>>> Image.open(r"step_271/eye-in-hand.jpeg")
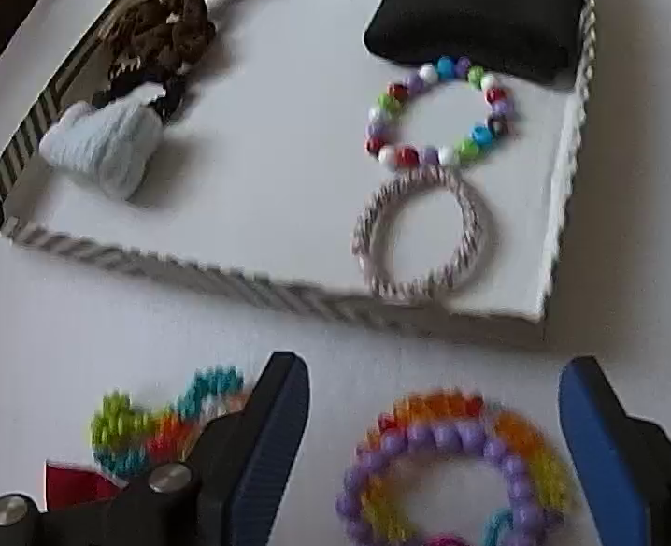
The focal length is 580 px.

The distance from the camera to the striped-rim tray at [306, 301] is 21.6 centimetres.
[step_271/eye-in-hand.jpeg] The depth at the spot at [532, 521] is 16.1 centimetres.
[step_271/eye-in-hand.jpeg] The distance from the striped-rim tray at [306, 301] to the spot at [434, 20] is 15.6 centimetres.
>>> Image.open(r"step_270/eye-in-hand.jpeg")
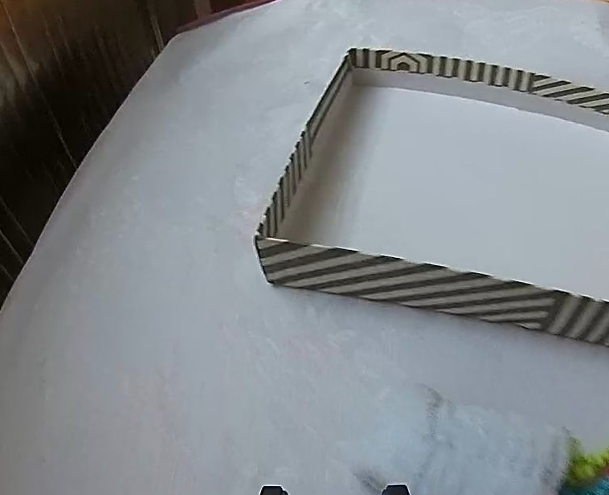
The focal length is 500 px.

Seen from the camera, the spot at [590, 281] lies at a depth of 25.1 centimetres.
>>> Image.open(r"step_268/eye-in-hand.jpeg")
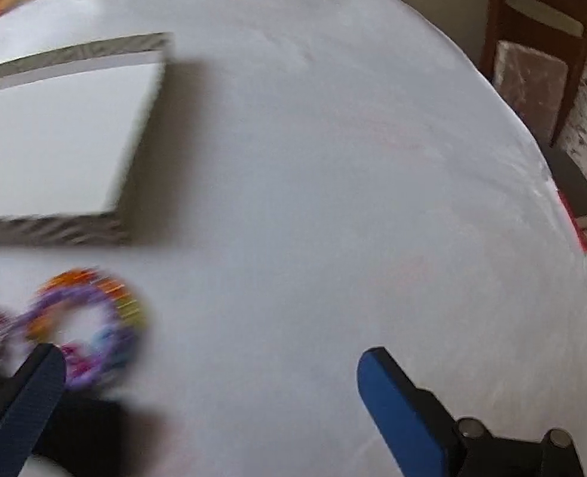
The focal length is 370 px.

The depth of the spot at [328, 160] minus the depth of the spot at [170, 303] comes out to 7.2 centimetres.
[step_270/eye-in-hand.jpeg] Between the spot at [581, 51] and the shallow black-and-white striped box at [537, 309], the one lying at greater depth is the spot at [581, 51].
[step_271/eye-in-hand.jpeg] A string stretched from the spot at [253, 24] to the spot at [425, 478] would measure 29.3 centimetres.
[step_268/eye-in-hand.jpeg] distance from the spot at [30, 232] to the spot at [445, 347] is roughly 27.2 centimetres
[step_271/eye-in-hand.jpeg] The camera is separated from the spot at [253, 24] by 34.7 centimetres.
